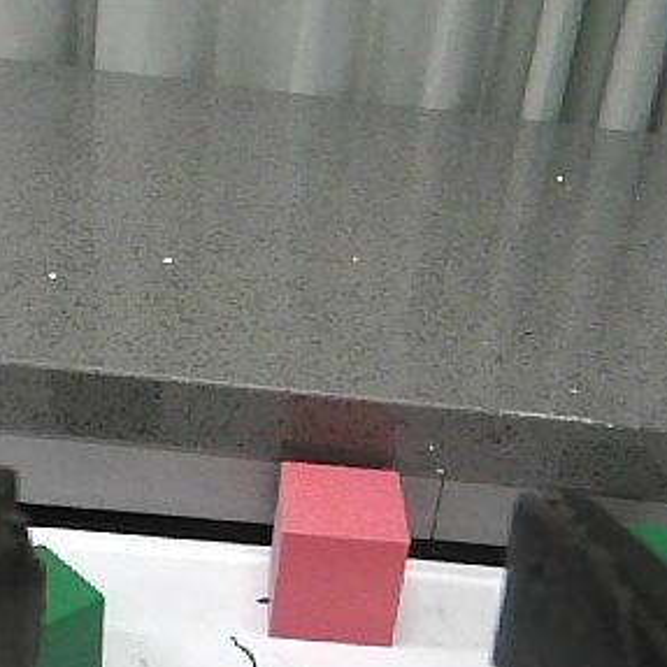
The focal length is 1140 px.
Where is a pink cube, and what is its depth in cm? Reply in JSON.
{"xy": [342, 540], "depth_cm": 51.8}
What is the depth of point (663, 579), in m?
0.093
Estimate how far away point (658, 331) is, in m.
0.695
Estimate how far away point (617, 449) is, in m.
0.582
